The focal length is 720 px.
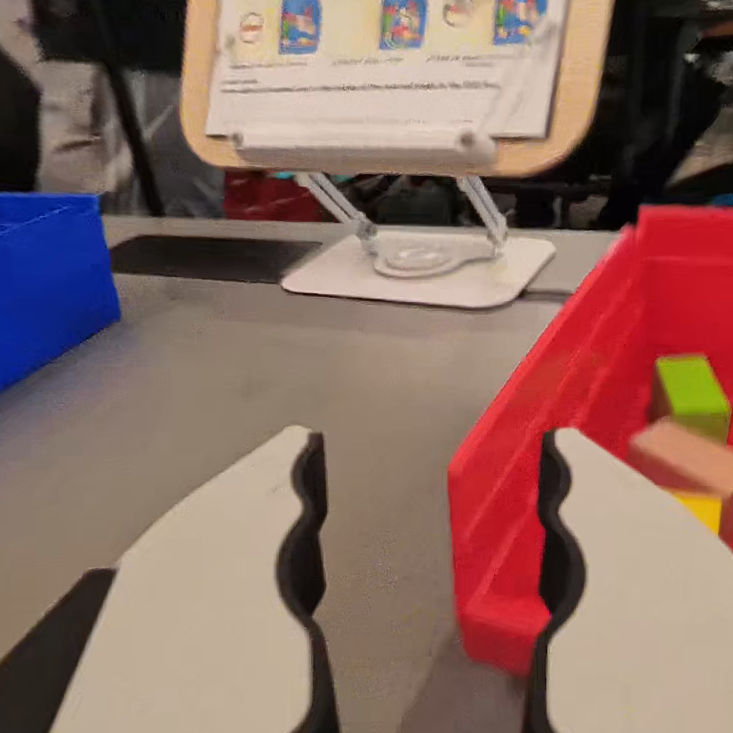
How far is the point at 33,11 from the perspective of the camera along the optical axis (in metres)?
1.201

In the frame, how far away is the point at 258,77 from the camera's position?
62.1 centimetres

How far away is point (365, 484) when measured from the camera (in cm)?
39.6

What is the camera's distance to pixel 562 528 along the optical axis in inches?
3.73

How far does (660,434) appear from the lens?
342mm

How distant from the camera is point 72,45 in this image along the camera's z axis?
1222mm

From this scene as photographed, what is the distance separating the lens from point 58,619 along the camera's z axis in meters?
0.084

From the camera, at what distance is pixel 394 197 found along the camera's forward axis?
129.43 inches
